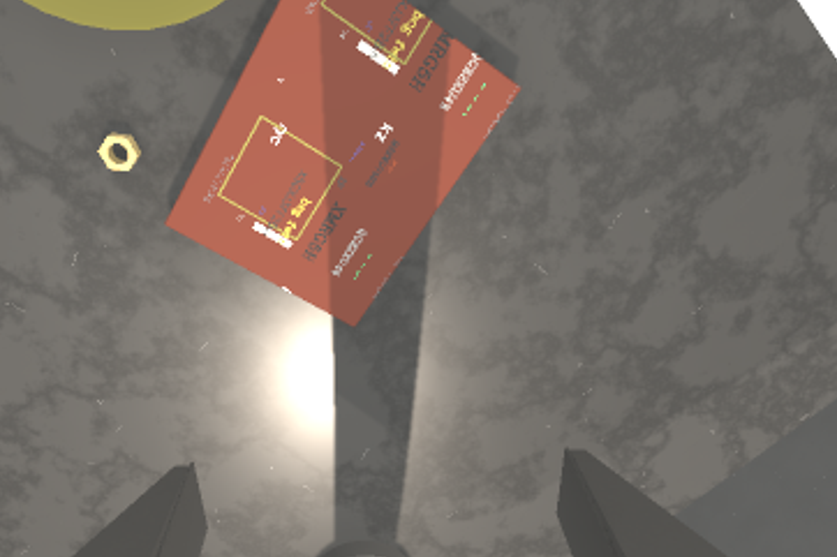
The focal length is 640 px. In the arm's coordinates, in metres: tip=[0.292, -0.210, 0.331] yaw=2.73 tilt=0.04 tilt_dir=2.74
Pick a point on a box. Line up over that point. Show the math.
Box: at (338, 137)
Spot straight below the gripper: (346, 153)
Offset right in the picture ~ -0.004 m
Offset up in the picture ~ 0.009 m
Picture right, in the arm's axes = (cos(yaw), sin(yaw)) = (cos(2.73), sin(2.73)) = (-0.916, 0.400)
Picture up, in the arm's axes = (-sin(yaw), cos(yaw)) = (-0.400, -0.916)
Move = offset right * picture right + offset up * picture up = -0.004 * (-0.916, 0.400) + 0.009 * (-0.400, -0.916) = (0.000, -0.010) m
New position = tip + move = (0.292, -0.210) + (0.000, -0.010) = (0.292, -0.220) m
Length of the move = sqrt(0.000**2 + (-0.010)**2) = 0.010 m
Already lined up (within 0.02 m)? 0.010 < 0.02, so yes
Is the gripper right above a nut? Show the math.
Nut: at (112, 158)
Spot straight below the gripper: (346, 153)
Offset right in the picture ~ -0.141 m
Offset up in the picture ~ 0.000 m
Picture right, in the arm's axes = (cos(yaw), sin(yaw)) = (cos(2.73), sin(2.73)) = (-0.916, 0.400)
Picture up, in the arm's axes = (-sin(yaw), cos(yaw)) = (-0.400, -0.916)
Move = offset right * picture right + offset up * picture up = -0.141 * (-0.916, 0.400) + 0.000 * (-0.400, -0.916) = (0.129, -0.056) m
New position = tip + move = (0.292, -0.210) + (0.129, -0.056) = (0.421, -0.266) m
Length of the move = sqrt(0.129**2 + (-0.056)**2) = 0.141 m
Lined up (within 0.02 m)? 0.141 >= 0.02, so no
